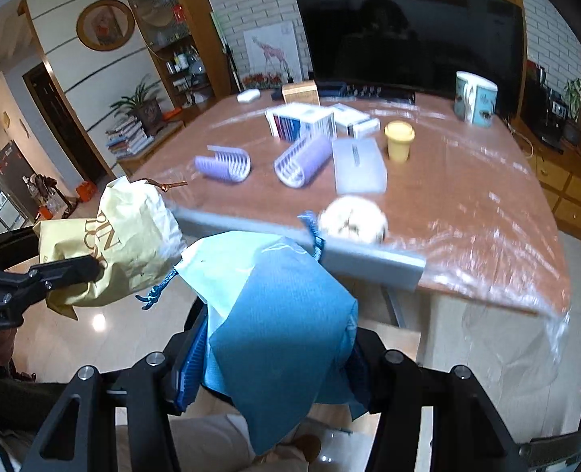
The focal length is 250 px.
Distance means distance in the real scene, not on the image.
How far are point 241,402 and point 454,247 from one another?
0.677ft

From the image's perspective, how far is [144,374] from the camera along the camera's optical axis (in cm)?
5.9

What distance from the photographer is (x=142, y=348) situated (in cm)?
97.6

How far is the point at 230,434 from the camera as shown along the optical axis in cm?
36.7

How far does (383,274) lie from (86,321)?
5.780ft

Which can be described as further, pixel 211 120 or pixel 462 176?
pixel 211 120

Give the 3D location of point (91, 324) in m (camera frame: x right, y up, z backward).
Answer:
(-1.247, -0.540, -1.112)

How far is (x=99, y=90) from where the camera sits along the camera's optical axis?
45.29 inches

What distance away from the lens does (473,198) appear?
0.713 feet

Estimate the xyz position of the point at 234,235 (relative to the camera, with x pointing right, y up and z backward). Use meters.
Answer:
(-0.031, 0.000, -0.135)

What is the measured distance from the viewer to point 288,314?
3.26 inches

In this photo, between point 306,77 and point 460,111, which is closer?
point 460,111

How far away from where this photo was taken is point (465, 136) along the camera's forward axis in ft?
0.98

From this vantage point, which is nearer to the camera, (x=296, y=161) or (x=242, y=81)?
(x=296, y=161)

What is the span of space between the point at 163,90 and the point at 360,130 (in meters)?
2.15

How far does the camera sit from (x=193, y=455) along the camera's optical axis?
0.778 feet

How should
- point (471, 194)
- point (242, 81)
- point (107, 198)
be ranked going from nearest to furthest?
point (107, 198)
point (471, 194)
point (242, 81)

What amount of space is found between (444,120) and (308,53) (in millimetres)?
1570

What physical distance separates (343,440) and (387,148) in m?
0.92

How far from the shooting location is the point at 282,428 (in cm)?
7.0

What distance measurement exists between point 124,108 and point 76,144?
1603 millimetres

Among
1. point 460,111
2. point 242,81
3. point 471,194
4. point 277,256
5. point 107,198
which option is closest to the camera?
point 277,256

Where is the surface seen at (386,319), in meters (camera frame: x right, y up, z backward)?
(0.383, -0.322, -0.890)
